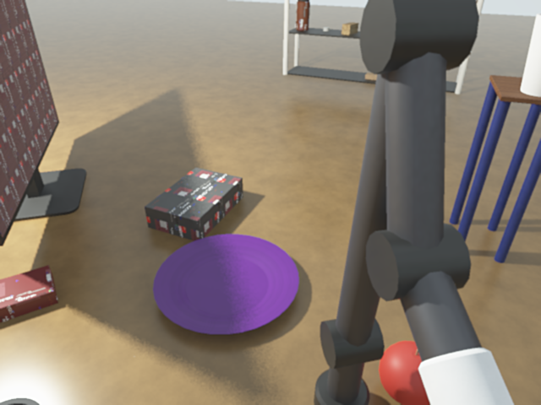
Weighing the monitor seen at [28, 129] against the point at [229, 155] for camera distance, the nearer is the monitor seen at [28, 129].
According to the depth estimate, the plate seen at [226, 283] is seventy-one centimetres from the camera.
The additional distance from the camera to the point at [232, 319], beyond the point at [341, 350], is twenty-one centimetres.
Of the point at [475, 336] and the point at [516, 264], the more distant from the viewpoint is the point at [516, 264].
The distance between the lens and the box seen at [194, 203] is eighty-four centimetres.
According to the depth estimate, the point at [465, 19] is twenty-five centimetres from the camera.
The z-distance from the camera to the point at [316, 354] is fifty-nine centimetres.
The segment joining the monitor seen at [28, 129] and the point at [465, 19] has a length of ninety-three centimetres.
